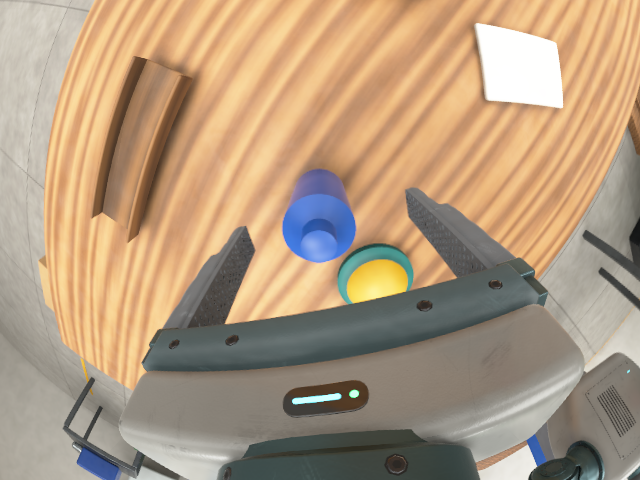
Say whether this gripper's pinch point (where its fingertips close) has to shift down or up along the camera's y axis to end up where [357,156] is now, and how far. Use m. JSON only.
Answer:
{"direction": "up", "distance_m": 0.096}

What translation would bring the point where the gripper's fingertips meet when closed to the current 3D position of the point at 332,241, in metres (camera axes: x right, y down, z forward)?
(0.004, 0.017, 0.006)

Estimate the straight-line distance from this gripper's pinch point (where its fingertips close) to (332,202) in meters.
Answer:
0.03

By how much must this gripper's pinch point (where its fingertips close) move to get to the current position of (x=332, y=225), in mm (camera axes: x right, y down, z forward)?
(5, 3, 23)

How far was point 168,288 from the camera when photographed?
17.16 inches

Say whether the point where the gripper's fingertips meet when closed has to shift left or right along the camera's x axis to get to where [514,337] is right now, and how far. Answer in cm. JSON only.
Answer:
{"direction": "right", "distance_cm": 4.1}

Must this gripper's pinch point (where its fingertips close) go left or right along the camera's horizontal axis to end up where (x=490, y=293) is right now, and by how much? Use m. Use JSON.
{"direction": "right", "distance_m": 0.044}

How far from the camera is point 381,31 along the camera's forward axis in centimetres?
26.1

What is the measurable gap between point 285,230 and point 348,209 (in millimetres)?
62

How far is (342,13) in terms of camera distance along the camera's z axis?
0.25 metres

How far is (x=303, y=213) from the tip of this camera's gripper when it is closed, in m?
0.03

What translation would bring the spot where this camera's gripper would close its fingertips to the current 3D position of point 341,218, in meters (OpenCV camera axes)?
(0.013, -0.004, 0.029)

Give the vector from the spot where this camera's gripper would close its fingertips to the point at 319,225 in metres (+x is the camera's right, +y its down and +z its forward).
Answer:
(-0.006, 0.003, 0.011)

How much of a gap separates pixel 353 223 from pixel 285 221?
0.207ft

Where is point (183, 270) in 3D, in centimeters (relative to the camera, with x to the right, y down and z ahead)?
(-23.8, 5.3, 41.7)

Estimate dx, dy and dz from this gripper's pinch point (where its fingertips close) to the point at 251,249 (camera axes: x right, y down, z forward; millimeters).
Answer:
(-61, 23, 1)

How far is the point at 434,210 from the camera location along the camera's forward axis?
149 mm

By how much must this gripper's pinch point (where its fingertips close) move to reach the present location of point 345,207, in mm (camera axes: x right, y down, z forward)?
(17, -14, 30)

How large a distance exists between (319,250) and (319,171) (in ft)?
0.49

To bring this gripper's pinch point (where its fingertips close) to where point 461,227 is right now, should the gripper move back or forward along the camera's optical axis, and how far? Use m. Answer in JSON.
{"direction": "back", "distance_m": 0.086}
